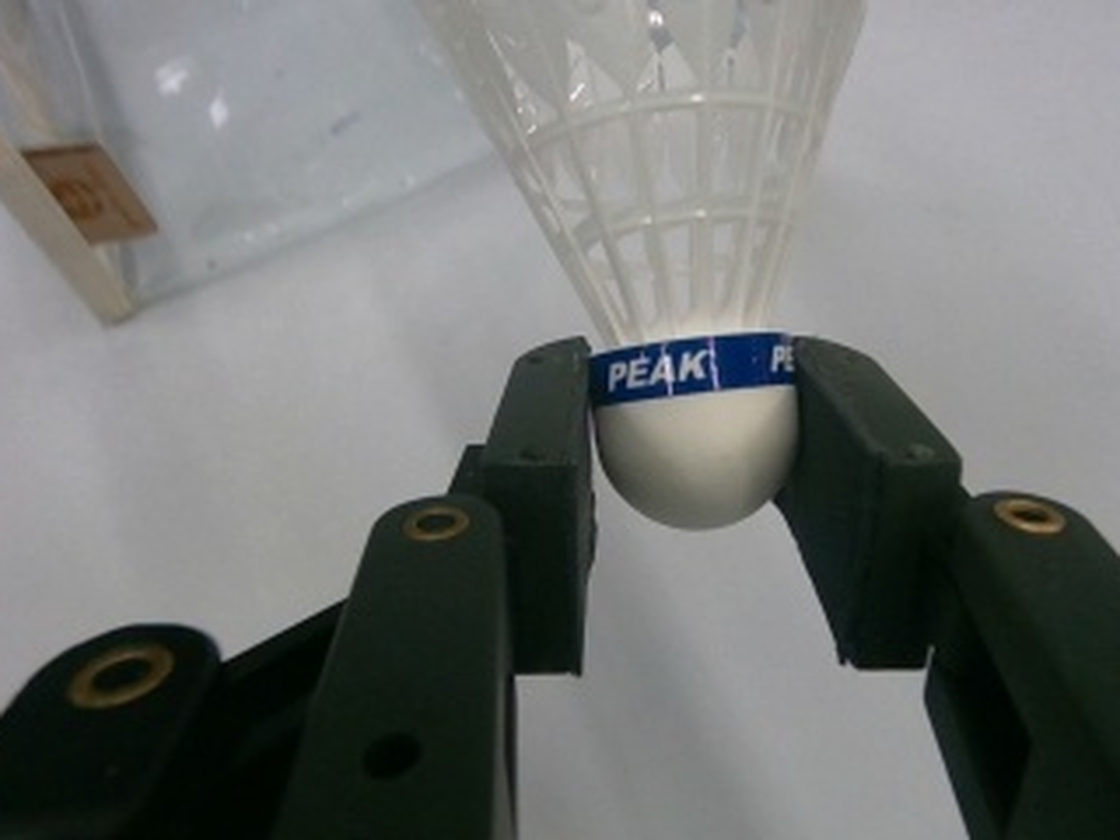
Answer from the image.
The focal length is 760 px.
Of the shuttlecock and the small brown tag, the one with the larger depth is the small brown tag.
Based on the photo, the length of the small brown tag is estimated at 2.8 cm.
